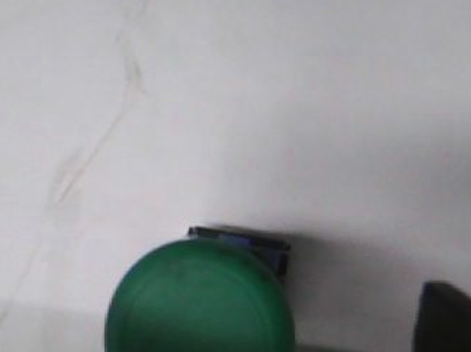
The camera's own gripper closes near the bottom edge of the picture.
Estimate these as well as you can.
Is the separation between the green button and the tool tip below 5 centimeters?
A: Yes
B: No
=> A
